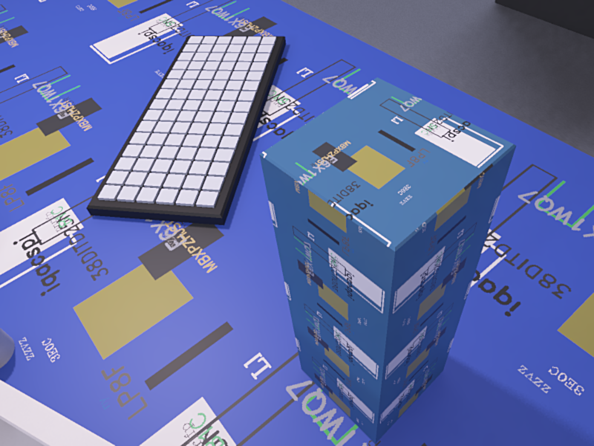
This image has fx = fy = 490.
The camera depth at the box seen at [381, 242] is 15.9cm.
The distance separating the spot at [252, 56] and the keyboard seen at [193, 133] is roughly 14.6cm.
The actual distance between the spot at [231, 140] and the spot at [170, 47] is close to 24.4cm.
Measured from the camera, the farther of the spot at [431, 366] and the keyboard seen at [193, 133] is the keyboard seen at [193, 133].
Seen from the camera, the spot at [269, 279] lies at a depth of 39.4cm.
The spot at [170, 47] is at a depth of 64.7cm.
The distance between the lens and the spot at [252, 56] is 58.3cm.
